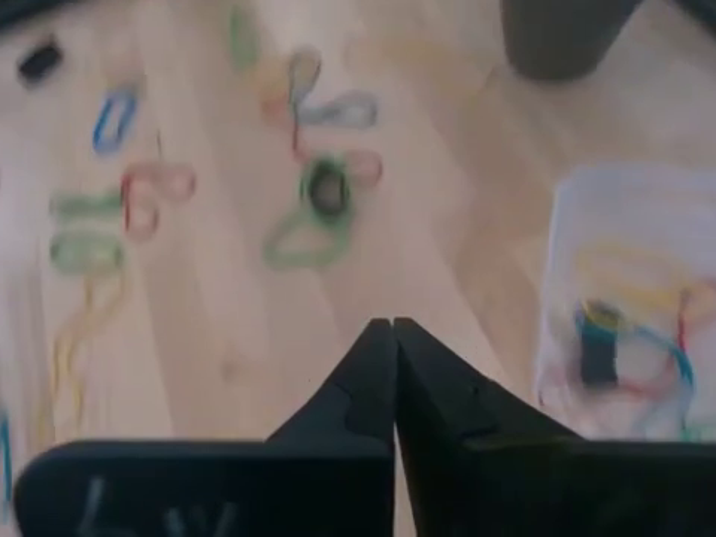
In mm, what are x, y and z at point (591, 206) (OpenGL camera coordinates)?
(176, 47, -376)

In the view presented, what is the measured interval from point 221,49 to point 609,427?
0.488 m

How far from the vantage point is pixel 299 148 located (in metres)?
0.438

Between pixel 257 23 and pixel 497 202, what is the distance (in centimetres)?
32.9

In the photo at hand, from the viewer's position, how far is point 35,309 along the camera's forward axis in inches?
15.98

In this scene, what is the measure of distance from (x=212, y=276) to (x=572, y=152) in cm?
30.8

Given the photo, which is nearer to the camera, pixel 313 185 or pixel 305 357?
pixel 305 357

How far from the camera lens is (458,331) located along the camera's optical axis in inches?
13.82

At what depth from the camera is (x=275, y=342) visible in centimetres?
36.6

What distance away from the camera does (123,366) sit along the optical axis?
0.374m

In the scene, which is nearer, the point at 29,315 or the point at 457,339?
the point at 457,339

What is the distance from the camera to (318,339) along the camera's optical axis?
363 mm

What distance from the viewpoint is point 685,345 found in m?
0.326

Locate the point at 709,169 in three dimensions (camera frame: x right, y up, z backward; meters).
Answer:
(0.263, 0.074, -0.376)

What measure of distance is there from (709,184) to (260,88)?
15.29 inches

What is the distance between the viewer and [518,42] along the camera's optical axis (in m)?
0.400

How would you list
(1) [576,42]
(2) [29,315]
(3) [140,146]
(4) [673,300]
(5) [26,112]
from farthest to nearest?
1. (5) [26,112]
2. (3) [140,146]
3. (2) [29,315]
4. (1) [576,42]
5. (4) [673,300]

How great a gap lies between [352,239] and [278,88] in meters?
0.187

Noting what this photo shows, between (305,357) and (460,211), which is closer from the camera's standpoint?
(305,357)

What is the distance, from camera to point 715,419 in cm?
30.6

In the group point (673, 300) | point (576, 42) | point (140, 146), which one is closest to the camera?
point (673, 300)

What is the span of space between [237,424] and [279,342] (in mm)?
65

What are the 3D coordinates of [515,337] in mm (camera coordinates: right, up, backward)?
(108, -48, -344)
